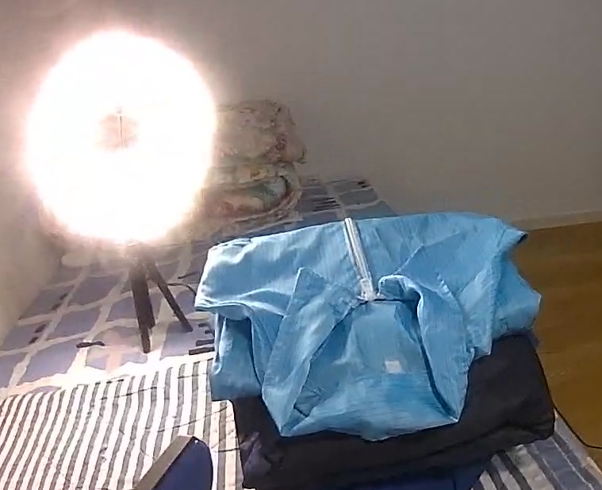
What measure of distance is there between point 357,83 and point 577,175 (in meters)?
1.026

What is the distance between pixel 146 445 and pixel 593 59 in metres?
2.108

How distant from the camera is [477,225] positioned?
51.2 cm

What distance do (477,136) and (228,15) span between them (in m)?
1.058

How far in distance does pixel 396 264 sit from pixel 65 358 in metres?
0.644

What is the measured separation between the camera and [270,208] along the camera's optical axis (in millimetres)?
1306

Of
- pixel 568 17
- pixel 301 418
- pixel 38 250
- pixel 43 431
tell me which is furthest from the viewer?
pixel 568 17

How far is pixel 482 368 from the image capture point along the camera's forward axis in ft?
1.247

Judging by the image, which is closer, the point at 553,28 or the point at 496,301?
the point at 496,301

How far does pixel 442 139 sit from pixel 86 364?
148.5cm

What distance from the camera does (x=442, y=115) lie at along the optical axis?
5.771 feet

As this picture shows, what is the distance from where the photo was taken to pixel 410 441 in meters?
0.367

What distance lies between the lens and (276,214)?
1.305 m

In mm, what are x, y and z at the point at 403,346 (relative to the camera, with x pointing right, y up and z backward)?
(86, -86, -401)

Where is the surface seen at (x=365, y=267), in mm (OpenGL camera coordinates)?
(65, -22, -492)

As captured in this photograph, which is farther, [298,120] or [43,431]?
[298,120]

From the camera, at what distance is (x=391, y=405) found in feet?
1.188

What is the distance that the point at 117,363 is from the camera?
0.757 m

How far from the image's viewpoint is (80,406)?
2.159 ft

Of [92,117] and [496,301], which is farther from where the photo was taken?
[92,117]

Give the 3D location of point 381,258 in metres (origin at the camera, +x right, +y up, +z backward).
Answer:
(0.084, -0.014, -0.503)

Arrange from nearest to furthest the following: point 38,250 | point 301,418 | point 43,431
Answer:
point 301,418 → point 43,431 → point 38,250

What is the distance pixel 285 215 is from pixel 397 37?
0.871 meters
